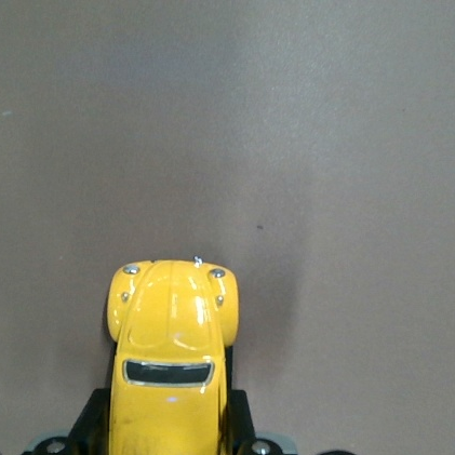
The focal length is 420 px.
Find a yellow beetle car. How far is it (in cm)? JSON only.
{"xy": [171, 308], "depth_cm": 13.8}
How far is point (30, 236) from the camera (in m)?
0.17
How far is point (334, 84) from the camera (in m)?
0.17
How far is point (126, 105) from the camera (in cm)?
17.1
